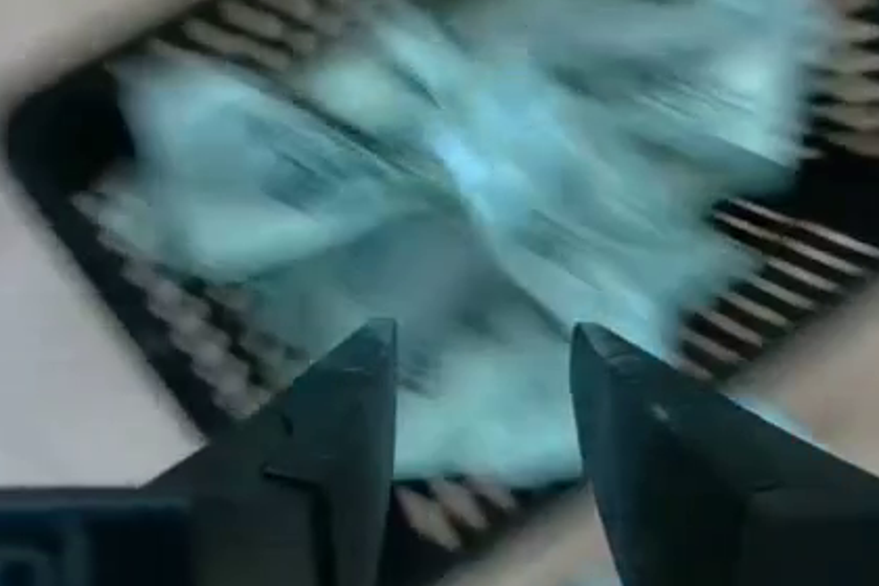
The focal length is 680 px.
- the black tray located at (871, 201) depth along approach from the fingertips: 4 cm.
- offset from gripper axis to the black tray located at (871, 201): Right by 9 cm / up by 1 cm.
